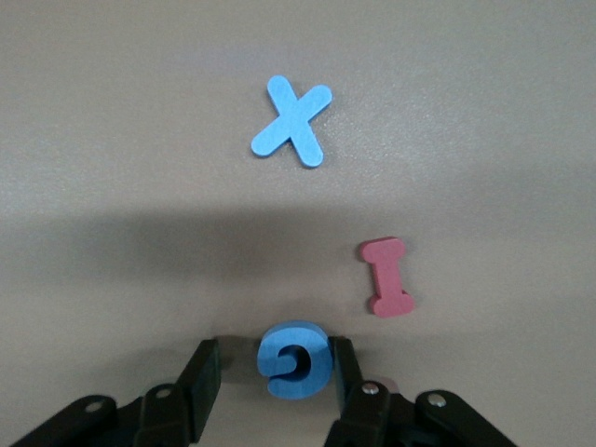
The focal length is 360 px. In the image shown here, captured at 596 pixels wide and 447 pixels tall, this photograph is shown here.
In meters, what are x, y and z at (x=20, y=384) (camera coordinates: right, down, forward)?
(-0.121, 0.069, 0.154)

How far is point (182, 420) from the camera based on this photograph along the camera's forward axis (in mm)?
96

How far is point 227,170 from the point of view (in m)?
0.148

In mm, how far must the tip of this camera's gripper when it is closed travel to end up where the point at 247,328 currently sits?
22

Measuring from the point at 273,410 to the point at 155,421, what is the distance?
7.3cm

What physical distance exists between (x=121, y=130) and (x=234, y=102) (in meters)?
0.047

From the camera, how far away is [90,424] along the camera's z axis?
0.323 feet

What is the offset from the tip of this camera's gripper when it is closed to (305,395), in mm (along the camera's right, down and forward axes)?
(13, 11, -15)

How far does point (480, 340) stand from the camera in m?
0.156

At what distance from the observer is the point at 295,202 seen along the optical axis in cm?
15.0

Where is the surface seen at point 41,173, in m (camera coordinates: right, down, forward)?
(-0.106, -0.021, 0.147)

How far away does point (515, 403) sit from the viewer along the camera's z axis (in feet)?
0.521

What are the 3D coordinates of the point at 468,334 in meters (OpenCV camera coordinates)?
(0.073, 0.048, 0.156)

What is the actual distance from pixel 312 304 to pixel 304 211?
4.0 cm

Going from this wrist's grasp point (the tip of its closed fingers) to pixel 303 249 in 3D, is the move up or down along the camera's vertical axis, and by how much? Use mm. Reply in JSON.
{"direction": "up", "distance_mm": 50}

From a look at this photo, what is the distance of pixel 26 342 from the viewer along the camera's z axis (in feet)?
0.501

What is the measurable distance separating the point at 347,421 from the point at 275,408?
0.246ft

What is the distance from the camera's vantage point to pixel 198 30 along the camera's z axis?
0.468 ft

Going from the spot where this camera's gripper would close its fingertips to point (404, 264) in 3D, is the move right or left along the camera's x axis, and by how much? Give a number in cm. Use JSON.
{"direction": "right", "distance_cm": 5.5}

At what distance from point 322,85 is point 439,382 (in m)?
0.136

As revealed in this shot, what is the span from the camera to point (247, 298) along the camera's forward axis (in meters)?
0.153
